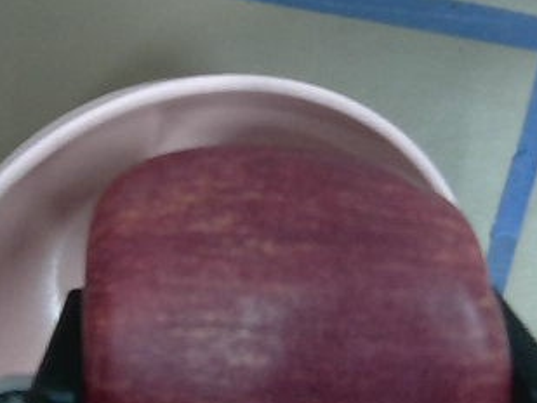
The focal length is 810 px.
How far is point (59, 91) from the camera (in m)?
0.20
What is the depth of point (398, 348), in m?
0.12
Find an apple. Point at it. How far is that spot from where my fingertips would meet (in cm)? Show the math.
Where the fingertips would meet: at (281, 331), depth ≈ 15.9 cm
Apple: at (296, 346), depth ≈ 11.9 cm
Forward = object depth − fingertip depth = 11.9 − 15.9 = -4.0 cm
Right of the fingertips ≈ -0.1 cm
Down from the fingertips ≈ -0.8 cm
Total distance = √(forward² + right² + down²) = √((-4.0)² + (-0.1)² + (-0.8)²) = 4.1 cm
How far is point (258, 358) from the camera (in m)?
0.12
